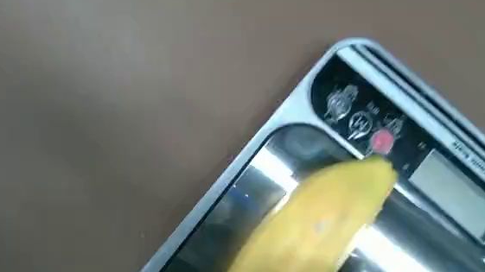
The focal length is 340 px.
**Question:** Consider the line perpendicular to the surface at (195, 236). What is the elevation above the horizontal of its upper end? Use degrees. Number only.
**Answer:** 83

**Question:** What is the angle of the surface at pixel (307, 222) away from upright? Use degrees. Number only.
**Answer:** 81

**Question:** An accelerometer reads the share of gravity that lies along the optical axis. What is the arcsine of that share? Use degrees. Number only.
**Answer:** 82

